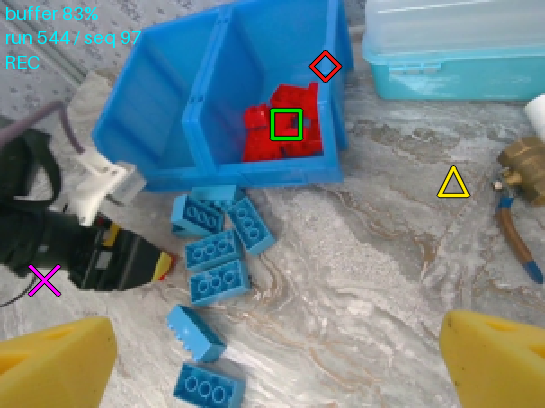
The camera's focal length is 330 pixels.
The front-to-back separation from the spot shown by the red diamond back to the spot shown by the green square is 90 millimetres.
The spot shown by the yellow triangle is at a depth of 341 millimetres.
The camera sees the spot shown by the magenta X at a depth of 490 millimetres.
